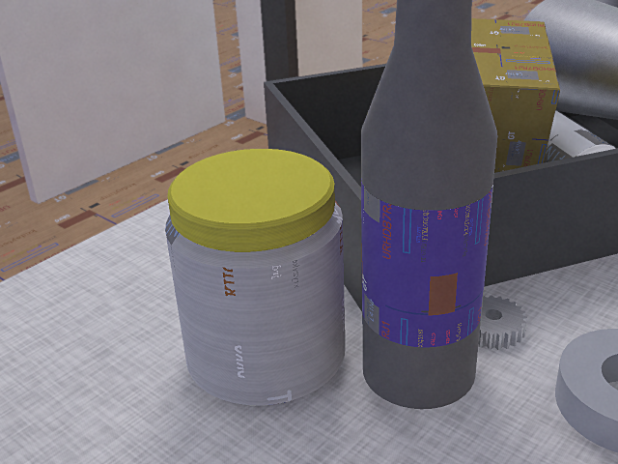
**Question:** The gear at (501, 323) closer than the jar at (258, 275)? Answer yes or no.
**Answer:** no

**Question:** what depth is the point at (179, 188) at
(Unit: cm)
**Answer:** 37.2 cm

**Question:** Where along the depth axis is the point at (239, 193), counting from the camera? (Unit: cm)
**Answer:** 36.5 cm

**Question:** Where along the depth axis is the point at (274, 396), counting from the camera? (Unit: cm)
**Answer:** 38.9 cm

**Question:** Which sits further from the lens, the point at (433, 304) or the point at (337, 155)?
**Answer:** the point at (337, 155)

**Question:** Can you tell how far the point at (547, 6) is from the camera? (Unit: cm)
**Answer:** 57.5 cm

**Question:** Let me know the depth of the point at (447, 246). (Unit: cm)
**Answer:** 34.2 cm

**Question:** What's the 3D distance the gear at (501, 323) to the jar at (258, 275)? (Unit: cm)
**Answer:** 15.6 cm

